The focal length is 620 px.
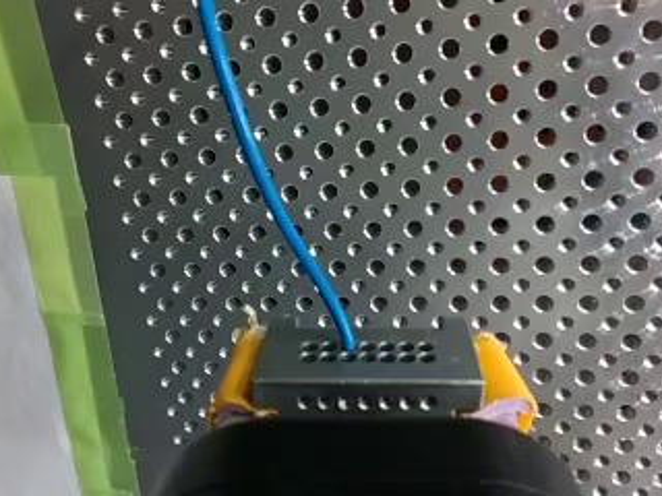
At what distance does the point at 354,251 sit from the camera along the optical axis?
31.3 cm

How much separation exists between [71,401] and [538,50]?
330mm

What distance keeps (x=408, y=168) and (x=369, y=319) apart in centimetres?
8.3

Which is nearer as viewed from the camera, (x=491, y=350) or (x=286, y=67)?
(x=491, y=350)

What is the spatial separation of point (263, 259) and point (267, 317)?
0.033m

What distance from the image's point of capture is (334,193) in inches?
12.08

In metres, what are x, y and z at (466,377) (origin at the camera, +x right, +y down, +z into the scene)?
(0.023, 0.022, 0.104)

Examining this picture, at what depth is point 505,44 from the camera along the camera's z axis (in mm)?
264

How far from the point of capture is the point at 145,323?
356 mm

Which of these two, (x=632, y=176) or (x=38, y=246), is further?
(x=38, y=246)

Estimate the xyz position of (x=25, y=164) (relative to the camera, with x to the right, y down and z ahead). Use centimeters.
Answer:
(-16.0, -4.4, 33.8)

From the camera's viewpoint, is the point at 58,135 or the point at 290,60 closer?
the point at 290,60

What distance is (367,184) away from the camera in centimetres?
30.1

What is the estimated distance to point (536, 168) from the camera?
276 mm

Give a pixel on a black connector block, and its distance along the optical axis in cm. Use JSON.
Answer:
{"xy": [367, 364], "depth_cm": 10.7}

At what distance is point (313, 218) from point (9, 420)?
262 mm

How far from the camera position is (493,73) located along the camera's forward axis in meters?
0.267

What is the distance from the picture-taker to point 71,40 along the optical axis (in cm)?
30.8

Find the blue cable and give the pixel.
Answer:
[263,176]
